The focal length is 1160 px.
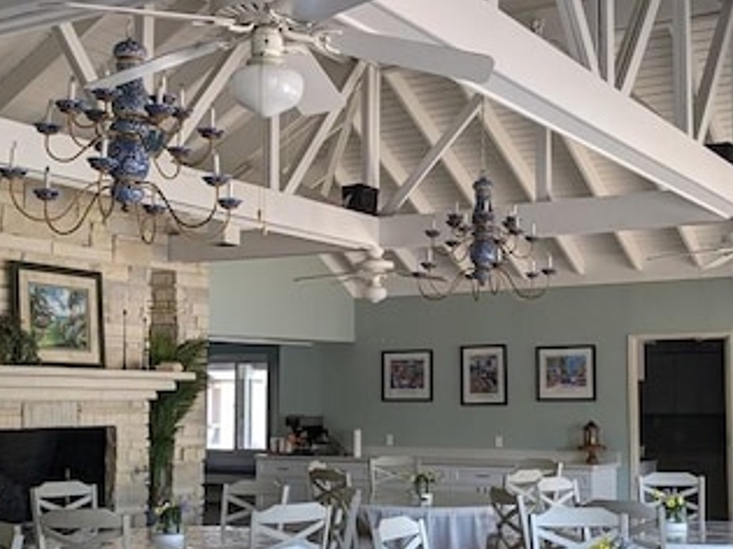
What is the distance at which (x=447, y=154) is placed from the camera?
10.9 m

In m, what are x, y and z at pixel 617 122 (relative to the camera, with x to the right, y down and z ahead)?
(1.14, -0.69, 5.25)

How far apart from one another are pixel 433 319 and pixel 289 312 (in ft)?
5.35

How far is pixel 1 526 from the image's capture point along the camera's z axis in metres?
4.87

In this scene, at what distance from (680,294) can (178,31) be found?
5.81 metres

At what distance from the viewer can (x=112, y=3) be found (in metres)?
3.59

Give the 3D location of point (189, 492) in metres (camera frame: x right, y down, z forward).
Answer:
(-1.55, 1.91, 10.13)

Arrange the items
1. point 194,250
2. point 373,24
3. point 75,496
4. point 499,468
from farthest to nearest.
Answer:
point 499,468
point 194,250
point 75,496
point 373,24

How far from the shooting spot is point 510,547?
22.4ft

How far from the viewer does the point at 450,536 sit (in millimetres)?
7837

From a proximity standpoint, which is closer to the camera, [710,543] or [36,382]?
[710,543]

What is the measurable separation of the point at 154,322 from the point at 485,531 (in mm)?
3621

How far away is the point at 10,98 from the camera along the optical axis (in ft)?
26.2

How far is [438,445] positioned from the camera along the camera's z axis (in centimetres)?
1241

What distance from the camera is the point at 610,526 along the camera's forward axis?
17.9 ft

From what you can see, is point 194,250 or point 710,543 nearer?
point 710,543

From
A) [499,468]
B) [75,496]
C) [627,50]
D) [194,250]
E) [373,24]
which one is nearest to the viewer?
[373,24]

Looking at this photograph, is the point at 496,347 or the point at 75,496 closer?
the point at 75,496

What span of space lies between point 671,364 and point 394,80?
199 inches

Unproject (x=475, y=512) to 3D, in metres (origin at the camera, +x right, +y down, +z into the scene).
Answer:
(0.76, 1.66, 7.96)

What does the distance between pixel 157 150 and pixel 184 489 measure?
603 centimetres

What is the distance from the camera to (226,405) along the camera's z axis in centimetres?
1391

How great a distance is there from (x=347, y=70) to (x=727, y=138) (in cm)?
326
